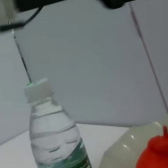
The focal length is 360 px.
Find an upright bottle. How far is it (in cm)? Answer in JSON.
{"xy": [56, 134], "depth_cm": 40.3}
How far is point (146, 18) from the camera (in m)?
0.586
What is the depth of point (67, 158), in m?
0.398
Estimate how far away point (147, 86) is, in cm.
62.9
